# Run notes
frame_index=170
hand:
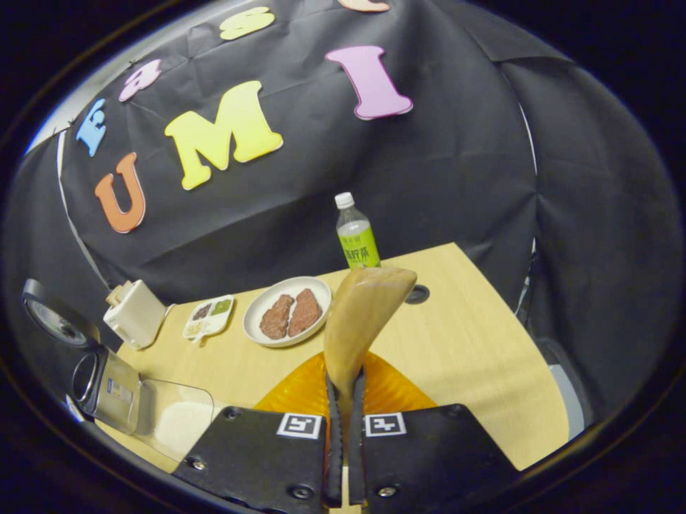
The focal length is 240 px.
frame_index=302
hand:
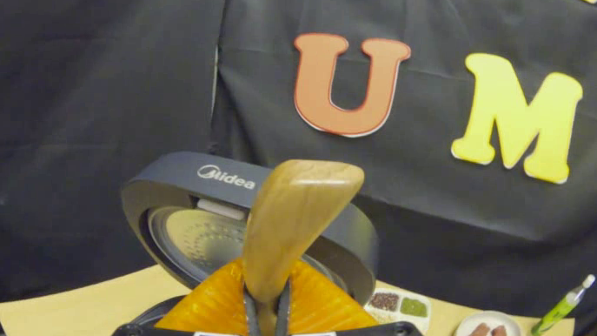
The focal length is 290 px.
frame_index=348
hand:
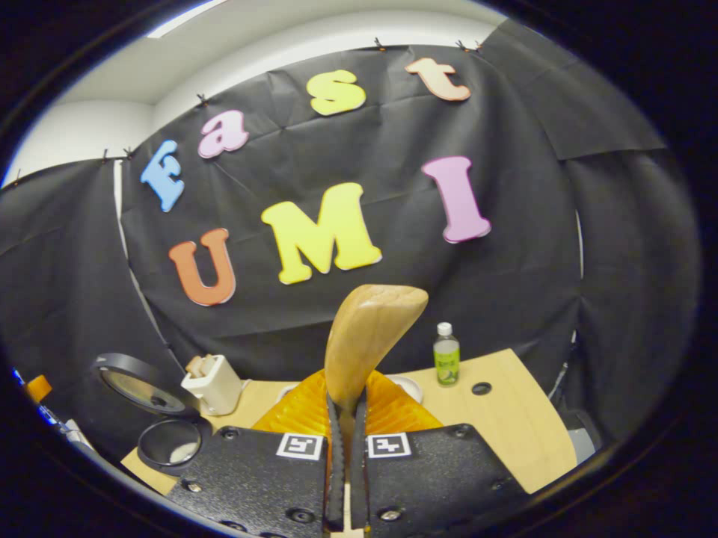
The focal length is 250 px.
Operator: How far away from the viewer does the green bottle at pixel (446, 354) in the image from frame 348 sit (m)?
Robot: 0.520 m
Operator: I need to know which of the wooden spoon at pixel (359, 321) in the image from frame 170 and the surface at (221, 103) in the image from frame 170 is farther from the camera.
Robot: The surface at (221, 103) in the image from frame 170
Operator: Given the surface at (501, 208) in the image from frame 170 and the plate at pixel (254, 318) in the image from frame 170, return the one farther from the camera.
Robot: The surface at (501, 208) in the image from frame 170
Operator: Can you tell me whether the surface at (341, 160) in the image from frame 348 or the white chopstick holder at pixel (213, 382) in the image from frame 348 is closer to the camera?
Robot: The white chopstick holder at pixel (213, 382) in the image from frame 348
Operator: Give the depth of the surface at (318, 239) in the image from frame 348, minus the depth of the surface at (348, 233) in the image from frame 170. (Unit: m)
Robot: 0.381 m
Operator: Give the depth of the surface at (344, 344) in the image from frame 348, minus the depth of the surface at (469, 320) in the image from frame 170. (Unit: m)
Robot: -0.216 m
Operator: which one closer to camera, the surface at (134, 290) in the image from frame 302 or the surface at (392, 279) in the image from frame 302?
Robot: The surface at (134, 290) in the image from frame 302
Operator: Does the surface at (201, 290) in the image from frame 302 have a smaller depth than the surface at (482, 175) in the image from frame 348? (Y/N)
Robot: Y
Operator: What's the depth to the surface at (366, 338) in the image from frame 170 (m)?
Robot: 0.095 m
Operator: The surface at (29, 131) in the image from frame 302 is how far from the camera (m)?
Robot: 0.582 m
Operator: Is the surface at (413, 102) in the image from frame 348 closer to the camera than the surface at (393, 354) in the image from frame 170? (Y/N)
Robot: N
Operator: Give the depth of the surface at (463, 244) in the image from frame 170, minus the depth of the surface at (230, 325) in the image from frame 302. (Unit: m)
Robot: 0.592 m
